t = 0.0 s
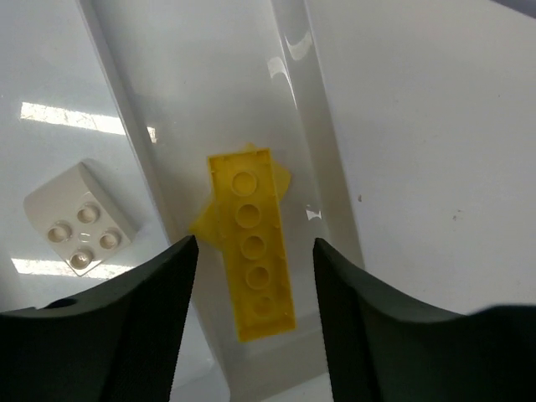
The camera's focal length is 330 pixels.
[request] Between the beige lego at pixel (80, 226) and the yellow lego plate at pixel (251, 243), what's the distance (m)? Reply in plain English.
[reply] Around 0.084 m, point to point.
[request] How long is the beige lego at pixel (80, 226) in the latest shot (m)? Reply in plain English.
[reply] I make the beige lego at pixel (80, 226) in the latest shot about 0.048 m.
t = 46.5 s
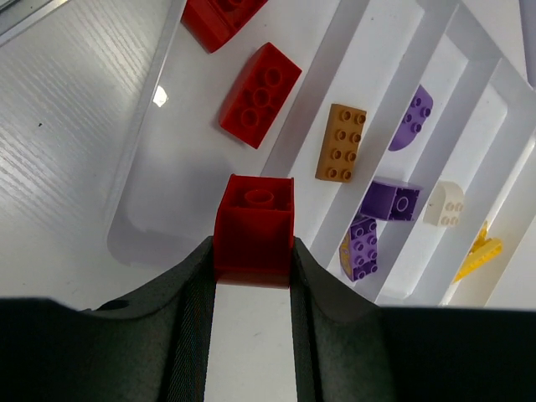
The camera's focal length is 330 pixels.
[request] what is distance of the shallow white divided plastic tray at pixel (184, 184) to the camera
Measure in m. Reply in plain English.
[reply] It's about 0.235 m away.
